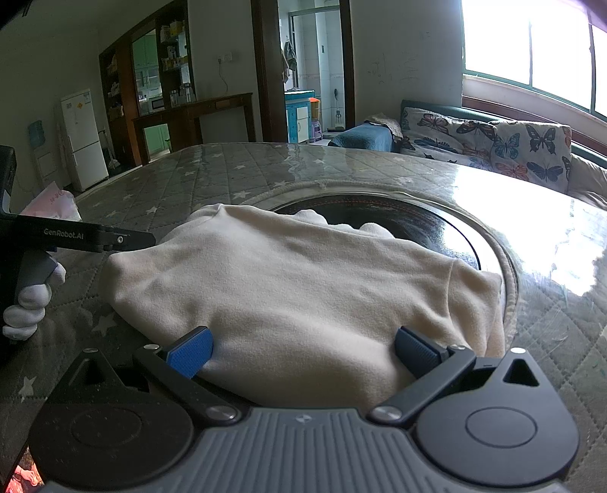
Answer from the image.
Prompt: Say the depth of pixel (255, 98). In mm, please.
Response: Depth: 2191 millimetres.

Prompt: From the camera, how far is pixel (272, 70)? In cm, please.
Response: Its depth is about 206.2 centimetres.

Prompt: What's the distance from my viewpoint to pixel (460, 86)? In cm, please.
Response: That's 140.6 centimetres.

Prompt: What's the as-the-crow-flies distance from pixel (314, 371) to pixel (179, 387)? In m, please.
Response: It comes to 0.071 metres.

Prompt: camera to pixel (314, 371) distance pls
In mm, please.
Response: Roughly 121 millimetres.

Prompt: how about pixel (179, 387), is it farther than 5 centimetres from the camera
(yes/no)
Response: Yes.

